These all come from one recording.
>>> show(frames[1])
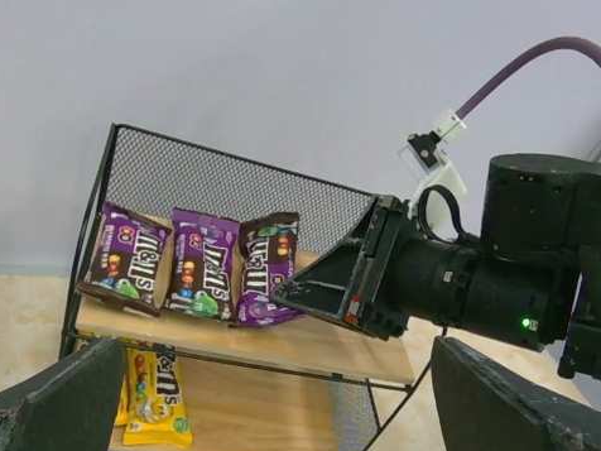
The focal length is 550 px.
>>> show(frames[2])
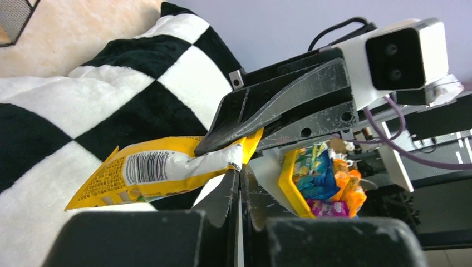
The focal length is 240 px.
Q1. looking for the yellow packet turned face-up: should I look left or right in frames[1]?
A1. left

